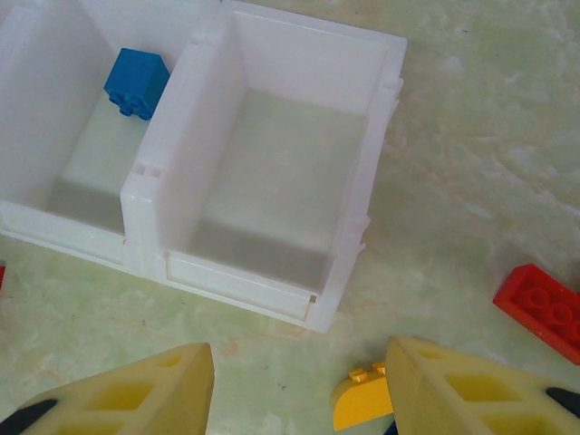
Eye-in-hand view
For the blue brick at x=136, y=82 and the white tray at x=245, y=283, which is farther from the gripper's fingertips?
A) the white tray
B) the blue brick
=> B
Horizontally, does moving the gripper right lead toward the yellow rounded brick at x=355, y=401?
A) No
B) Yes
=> B
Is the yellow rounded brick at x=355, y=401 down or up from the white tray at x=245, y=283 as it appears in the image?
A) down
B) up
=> A
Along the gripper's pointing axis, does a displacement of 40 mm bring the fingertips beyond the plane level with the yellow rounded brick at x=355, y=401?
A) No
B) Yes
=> A
